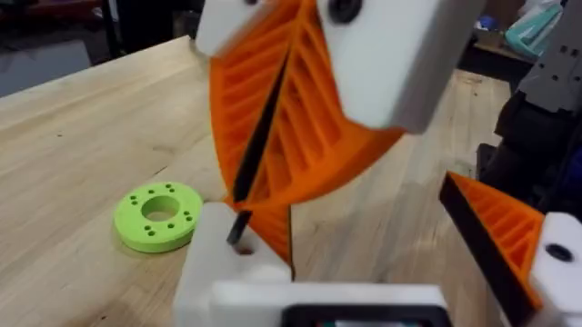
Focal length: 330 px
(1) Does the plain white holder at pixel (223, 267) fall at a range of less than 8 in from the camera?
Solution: Yep.
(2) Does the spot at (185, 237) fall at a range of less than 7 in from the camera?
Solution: Nope.
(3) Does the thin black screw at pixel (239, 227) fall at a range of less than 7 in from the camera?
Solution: Yep.
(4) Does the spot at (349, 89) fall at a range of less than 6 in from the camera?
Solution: Yep.
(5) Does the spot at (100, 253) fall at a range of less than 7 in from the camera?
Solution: Nope.
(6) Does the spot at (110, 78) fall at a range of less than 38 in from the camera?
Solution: Yep.
